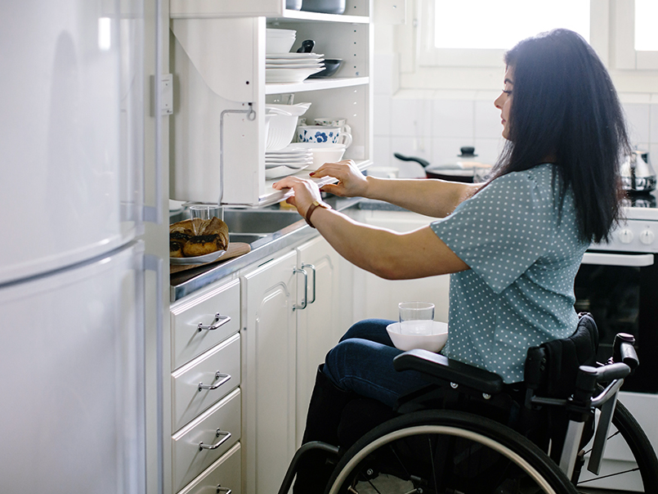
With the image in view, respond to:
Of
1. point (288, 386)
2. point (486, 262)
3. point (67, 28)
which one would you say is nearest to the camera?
point (67, 28)

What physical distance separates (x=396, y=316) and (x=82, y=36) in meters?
1.90

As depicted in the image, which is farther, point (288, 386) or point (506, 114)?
point (288, 386)

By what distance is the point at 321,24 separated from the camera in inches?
99.8

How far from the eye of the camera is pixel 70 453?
1273 mm

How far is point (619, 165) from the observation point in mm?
1533

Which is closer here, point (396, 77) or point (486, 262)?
point (486, 262)

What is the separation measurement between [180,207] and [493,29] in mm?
1673

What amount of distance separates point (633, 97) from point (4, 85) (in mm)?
2712

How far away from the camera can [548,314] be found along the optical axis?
4.93ft

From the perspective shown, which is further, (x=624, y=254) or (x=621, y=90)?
(x=621, y=90)

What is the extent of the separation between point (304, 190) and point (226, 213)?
2.63 feet

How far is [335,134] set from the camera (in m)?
2.47

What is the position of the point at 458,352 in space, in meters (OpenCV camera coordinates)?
(0.25, 0.20, 1.56)

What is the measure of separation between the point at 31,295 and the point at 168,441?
1.76ft

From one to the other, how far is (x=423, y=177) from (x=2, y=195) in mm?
2410

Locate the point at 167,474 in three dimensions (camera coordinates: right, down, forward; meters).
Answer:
(-0.31, 0.44, 1.58)

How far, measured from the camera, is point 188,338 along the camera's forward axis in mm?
1637

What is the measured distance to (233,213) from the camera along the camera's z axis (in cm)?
251

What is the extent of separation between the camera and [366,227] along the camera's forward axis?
158 cm

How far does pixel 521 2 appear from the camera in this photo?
10.9 ft

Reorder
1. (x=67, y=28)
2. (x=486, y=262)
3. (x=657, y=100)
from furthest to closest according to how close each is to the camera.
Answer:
(x=657, y=100) → (x=486, y=262) → (x=67, y=28)

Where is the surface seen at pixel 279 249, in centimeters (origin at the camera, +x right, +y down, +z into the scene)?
(-12, 1, 209)
